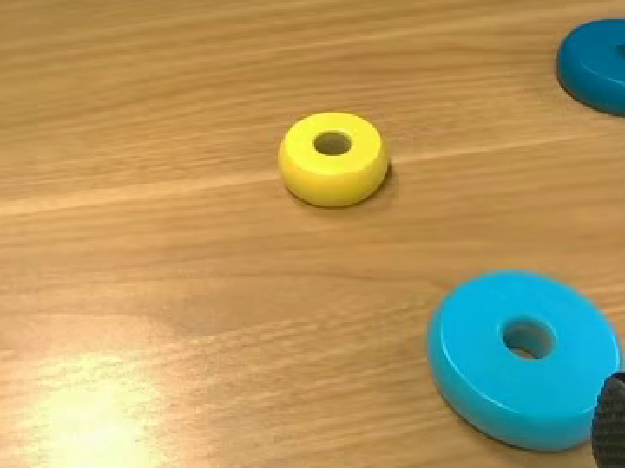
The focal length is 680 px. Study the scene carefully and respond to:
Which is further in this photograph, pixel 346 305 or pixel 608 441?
pixel 346 305

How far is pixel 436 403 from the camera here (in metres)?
0.23

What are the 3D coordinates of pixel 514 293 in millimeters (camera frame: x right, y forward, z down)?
(69, 240, 20)

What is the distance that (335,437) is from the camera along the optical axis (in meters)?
0.23

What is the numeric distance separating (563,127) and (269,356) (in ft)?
0.61

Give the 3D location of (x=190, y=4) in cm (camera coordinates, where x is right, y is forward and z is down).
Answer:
(-7.9, 42.5, -14.9)

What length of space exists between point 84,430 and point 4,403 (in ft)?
0.11

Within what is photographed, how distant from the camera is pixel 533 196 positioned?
30.0 centimetres

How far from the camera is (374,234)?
28.7cm

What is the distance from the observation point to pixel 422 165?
31.6cm

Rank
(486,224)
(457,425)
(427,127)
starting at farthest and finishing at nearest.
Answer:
(427,127), (486,224), (457,425)

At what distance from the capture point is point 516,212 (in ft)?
0.97

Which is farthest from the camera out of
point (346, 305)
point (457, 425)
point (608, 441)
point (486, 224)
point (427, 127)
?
point (427, 127)

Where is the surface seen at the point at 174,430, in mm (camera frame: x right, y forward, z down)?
(-46, 227, 65)

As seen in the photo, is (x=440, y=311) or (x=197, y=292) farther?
(x=197, y=292)

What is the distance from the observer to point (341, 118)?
30.9 centimetres

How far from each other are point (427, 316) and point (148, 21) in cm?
26.6

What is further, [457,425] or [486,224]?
[486,224]

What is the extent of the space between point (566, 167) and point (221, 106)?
17.0 centimetres

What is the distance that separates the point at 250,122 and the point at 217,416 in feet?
0.53

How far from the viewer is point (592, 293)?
26.4 centimetres

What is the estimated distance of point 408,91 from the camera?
0.35m

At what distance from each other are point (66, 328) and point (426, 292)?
0.14m
